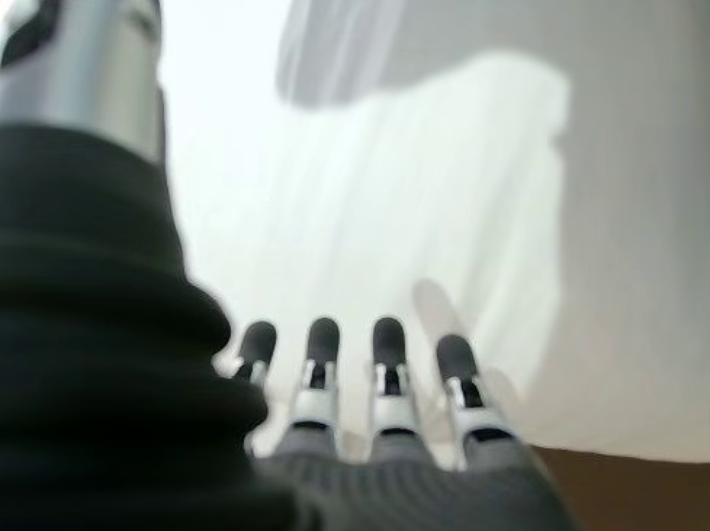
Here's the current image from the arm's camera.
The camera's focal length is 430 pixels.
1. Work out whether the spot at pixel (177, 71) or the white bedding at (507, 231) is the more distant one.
The spot at pixel (177, 71) is farther.
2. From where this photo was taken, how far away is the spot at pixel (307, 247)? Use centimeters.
Looks like 23.2 centimeters.
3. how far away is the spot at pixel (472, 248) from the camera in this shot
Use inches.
Roughly 8.0 inches.
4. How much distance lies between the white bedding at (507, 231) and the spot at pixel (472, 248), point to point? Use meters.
Around 0.016 meters, point to point.
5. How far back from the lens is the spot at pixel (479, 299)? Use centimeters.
The camera is 20.5 centimeters from the spot at pixel (479, 299).
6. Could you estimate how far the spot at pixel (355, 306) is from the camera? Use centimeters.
Around 22.3 centimeters.
